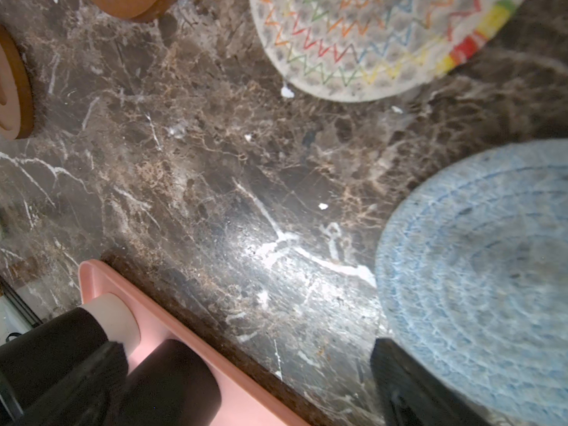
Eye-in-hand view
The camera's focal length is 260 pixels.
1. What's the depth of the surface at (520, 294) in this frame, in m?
0.114 metres.
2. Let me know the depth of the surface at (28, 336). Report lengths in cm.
19.8 centimetres.
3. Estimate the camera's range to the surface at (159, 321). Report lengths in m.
0.239 metres.
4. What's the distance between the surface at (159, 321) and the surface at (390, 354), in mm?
220 millimetres.
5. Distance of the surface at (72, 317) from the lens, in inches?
8.8 inches.
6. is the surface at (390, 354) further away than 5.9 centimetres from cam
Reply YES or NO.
YES.
